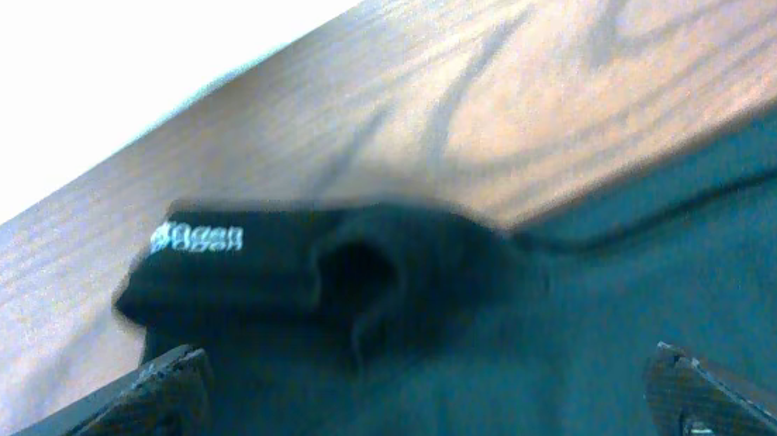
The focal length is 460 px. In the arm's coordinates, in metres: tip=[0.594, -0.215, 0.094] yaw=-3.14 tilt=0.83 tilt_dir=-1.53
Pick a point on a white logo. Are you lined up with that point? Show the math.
White logo: pixel (196, 239)
Spot straight below the gripper: (434, 375)
Gap right in the image: about -0.096 m
Gap up in the image: about 0.050 m
Image right, in the arm's axes = (cos(yaw), sin(yaw)) = (cos(-3.14), sin(-3.14)) = (-1.000, -0.002)
Image up, in the arm's axes = (-sin(yaw), cos(yaw)) = (0.002, -1.000)
Move = gap right * image right + gap up * image up = -0.096 * (-1.000, -0.002) + 0.050 * (0.002, -1.000) = (0.096, -0.050) m
New position = tip + move = (0.594, -0.215) + (0.096, -0.050) = (0.690, -0.265) m
Length of the move = sqrt(0.096^2 + (-0.050)^2) = 0.108 m
Lined up (within 0.02 m)? 0.108 >= 0.02, so no
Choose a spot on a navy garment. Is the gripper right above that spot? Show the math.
Navy garment: pixel (712, 259)
Spot straight below the gripper: (434, 375)
Gap right in the image: about 0.120 m
Gap up in the image: about 0.048 m
Image right, in the arm's axes = (cos(yaw), sin(yaw)) = (cos(-3.14), sin(-3.14)) = (-1.000, -0.002)
Image up, in the arm's axes = (-sin(yaw), cos(yaw)) = (0.002, -1.000)
Move = gap right * image right + gap up * image up = 0.120 * (-1.000, -0.002) + 0.048 * (0.002, -1.000) = (-0.120, -0.048) m
New position = tip + move = (0.594, -0.215) + (-0.120, -0.048) = (0.474, -0.263) m
Length of the move = sqrt((-0.120)^2 + (-0.048)^2) = 0.129 m
Lined up (within 0.02 m)? 0.129 >= 0.02, so no
